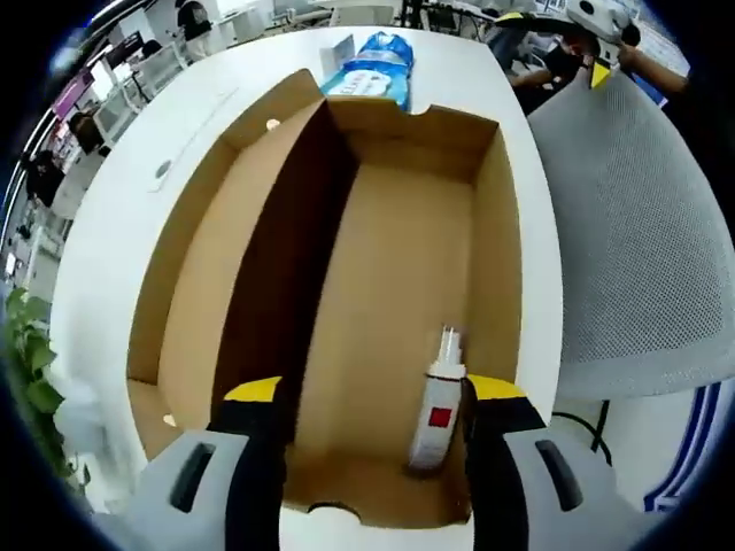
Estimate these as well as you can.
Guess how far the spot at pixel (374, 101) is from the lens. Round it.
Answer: 6 in
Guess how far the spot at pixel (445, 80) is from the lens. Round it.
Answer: 13 in
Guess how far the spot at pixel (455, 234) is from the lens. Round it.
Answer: 9 in
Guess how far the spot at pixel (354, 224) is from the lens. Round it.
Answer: 9 in
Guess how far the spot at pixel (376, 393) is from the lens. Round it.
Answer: 7 in
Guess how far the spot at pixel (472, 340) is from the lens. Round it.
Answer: 7 in
